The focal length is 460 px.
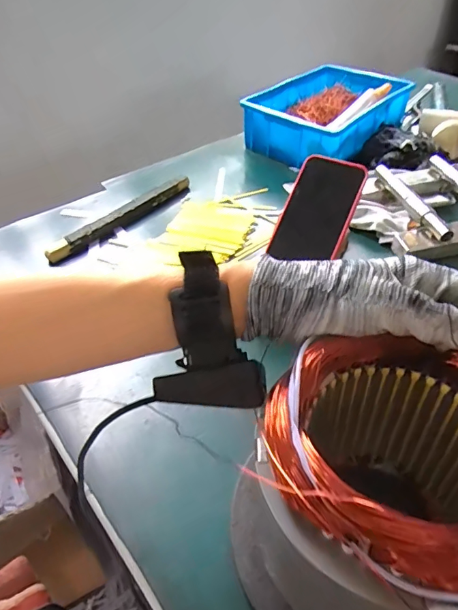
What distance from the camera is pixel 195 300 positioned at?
270 mm

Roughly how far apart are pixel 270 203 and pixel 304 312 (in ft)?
1.56

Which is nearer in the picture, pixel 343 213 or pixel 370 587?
pixel 370 587

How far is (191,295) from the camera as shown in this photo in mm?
272

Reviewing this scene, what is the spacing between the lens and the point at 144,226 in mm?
684

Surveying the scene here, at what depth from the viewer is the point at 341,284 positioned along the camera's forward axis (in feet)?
0.86

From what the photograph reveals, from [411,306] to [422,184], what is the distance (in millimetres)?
530

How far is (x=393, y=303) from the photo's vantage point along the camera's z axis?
25.0cm

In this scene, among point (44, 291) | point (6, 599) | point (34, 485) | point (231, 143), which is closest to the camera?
point (44, 291)

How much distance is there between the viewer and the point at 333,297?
261mm

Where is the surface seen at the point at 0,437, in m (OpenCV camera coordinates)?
(-0.488, 0.283, 0.983)

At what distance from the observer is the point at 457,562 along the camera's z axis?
0.19 meters

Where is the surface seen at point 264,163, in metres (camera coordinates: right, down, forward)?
(0.062, -0.252, 0.816)

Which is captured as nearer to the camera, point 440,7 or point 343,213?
point 343,213

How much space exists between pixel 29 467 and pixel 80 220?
0.40m

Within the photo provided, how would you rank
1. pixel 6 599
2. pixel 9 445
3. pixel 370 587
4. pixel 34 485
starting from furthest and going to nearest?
1. pixel 9 445
2. pixel 34 485
3. pixel 6 599
4. pixel 370 587

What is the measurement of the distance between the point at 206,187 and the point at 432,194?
360 millimetres

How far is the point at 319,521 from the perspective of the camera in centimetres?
22.6

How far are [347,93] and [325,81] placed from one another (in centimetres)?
12.3

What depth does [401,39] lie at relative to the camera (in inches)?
66.19

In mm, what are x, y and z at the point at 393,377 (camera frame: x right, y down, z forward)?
(106, 47, 297)

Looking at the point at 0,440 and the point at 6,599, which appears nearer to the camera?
the point at 6,599

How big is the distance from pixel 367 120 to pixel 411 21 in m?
1.20
